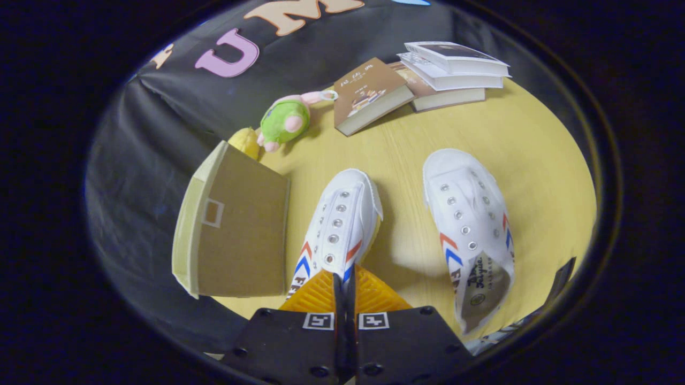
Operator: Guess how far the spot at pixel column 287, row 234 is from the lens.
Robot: Close to 31.8 cm.
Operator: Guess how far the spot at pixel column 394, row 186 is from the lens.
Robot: Close to 25.7 cm.
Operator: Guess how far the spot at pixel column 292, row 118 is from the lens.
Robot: Close to 33.2 cm.
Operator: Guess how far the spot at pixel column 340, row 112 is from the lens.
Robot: Close to 32.4 cm.
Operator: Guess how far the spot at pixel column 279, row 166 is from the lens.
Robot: Close to 42.3 cm.
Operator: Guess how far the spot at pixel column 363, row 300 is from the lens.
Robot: Close to 9.2 cm.
